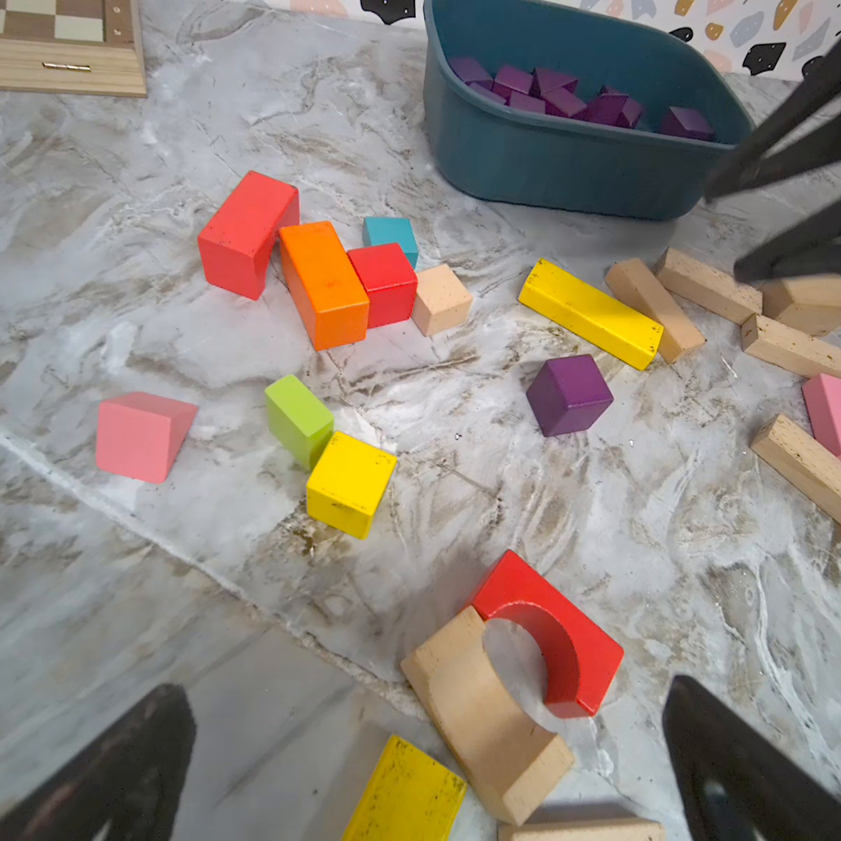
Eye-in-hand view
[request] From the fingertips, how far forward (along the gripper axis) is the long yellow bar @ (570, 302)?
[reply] around 23.3 centimeters
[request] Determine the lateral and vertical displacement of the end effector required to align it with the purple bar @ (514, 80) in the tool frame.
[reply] 6.8 centimeters right, then 15.6 centimeters up
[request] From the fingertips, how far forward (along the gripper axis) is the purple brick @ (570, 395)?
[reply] around 15.7 centimeters
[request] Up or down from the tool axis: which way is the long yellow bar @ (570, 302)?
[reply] up
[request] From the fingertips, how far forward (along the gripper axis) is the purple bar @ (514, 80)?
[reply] around 39.7 centimeters
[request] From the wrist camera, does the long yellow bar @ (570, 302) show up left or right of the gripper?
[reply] right
